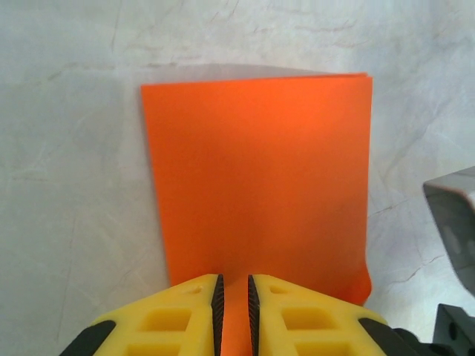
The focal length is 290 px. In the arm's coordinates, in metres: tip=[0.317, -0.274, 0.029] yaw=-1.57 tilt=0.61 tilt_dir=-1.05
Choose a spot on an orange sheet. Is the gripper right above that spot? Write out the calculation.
Orange sheet: at (260, 159)
Going straight down, the gripper lands at: (221, 276)
Error right in the picture: about 0.015 m
Error up in the picture: about 0.040 m
Picture right, in the arm's axes = (cos(yaw), sin(yaw)) = (cos(-1.57), sin(-1.57)) = (0.001, -1.000)
Picture up, in the arm's axes = (-sin(yaw), cos(yaw)) = (1.000, 0.001)
Move = error right * picture right + error up * picture up = 0.015 * (0.001, -1.000) + 0.040 * (1.000, 0.001) = (0.040, -0.015) m
Goal = tip + move = (0.317, -0.274) + (0.040, -0.015) = (0.357, -0.289) m
Length of the move = sqrt(0.040^2 + (-0.015)^2) = 0.043 m
Lined up (within 0.02 m)? 0.043 >= 0.02, so no
